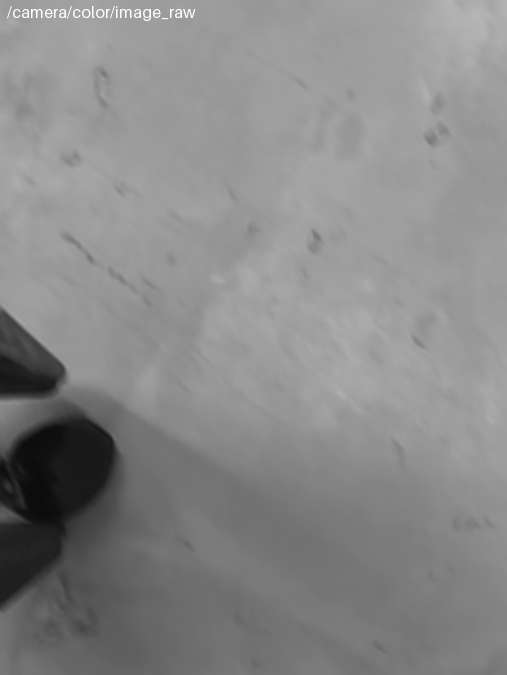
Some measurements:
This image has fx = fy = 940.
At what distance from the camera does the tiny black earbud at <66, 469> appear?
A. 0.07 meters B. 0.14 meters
B. 0.14 meters
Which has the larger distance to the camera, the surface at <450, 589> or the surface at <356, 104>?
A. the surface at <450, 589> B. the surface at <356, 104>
B. the surface at <356, 104>
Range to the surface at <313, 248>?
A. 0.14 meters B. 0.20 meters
A. 0.14 meters
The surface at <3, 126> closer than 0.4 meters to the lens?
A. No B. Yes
B. Yes
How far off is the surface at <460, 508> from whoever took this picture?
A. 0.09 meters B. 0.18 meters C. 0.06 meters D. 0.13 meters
D. 0.13 meters
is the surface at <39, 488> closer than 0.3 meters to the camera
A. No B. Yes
B. Yes
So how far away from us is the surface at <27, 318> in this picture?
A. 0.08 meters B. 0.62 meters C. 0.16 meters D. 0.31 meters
C. 0.16 meters
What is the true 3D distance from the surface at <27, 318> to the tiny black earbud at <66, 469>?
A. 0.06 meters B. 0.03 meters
B. 0.03 meters
